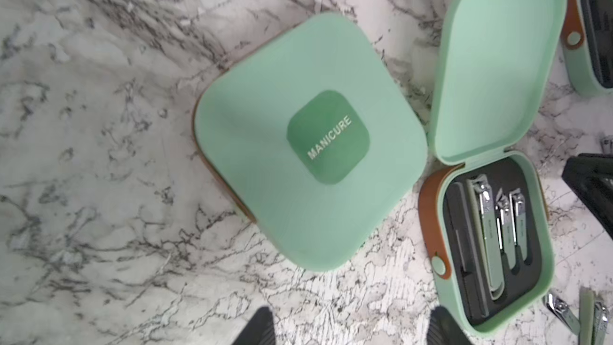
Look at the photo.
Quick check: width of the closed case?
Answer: 0.103 m
